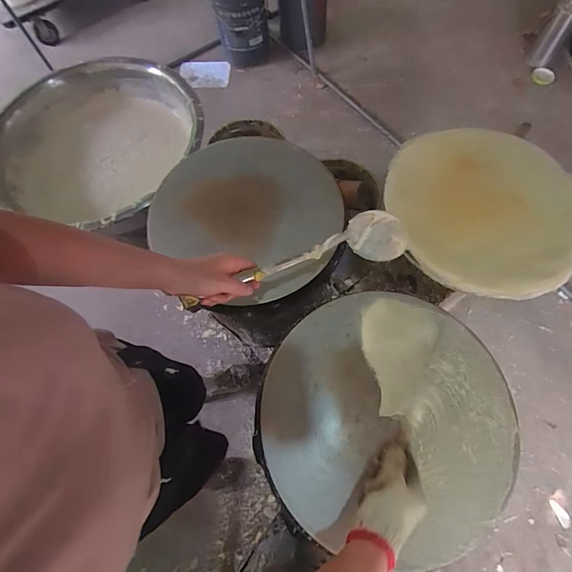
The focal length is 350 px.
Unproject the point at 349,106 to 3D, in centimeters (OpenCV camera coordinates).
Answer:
(34.7, -97.2, 180.3)

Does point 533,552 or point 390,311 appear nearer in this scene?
point 390,311

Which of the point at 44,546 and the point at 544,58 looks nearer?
the point at 44,546

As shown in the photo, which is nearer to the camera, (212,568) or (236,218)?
(236,218)

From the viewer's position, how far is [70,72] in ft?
3.30

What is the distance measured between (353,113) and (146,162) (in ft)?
4.02

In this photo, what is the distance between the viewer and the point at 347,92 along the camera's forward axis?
1.96 m

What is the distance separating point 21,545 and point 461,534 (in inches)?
20.87

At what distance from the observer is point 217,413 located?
4.485 ft

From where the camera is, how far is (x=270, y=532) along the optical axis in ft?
3.17

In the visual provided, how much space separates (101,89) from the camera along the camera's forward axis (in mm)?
1028

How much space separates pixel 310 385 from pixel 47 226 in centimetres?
42.5

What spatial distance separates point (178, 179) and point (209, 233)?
0.449 feet

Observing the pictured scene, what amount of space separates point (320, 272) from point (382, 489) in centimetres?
35.4

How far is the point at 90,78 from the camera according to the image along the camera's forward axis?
1.00 meters

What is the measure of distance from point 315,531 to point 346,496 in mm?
62

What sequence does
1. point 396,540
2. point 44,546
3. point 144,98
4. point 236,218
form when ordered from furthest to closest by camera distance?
point 144,98
point 236,218
point 396,540
point 44,546

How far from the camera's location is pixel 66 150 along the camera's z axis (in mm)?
984

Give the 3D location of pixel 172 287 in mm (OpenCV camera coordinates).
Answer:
(-141, -2, 454)

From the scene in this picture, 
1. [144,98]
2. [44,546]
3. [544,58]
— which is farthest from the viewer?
[544,58]

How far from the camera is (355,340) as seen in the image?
1.951 ft

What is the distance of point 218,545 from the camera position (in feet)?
4.08

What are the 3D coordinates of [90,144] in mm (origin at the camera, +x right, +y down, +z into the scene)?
(-543, -402, 987)
